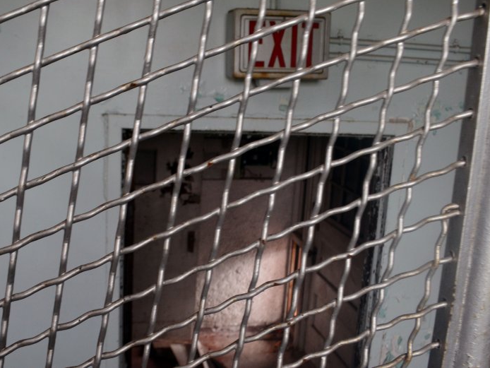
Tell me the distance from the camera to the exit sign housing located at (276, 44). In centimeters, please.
Estimated at 168 cm.

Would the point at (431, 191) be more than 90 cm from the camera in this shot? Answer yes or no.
yes

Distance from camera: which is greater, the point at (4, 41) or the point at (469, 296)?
Looks like the point at (4, 41).

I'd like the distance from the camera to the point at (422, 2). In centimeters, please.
I'd say 183 cm.

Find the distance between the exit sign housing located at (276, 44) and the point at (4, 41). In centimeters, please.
About 81 cm apart.

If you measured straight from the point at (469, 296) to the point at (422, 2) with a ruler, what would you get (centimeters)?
Around 127 cm, point to point.

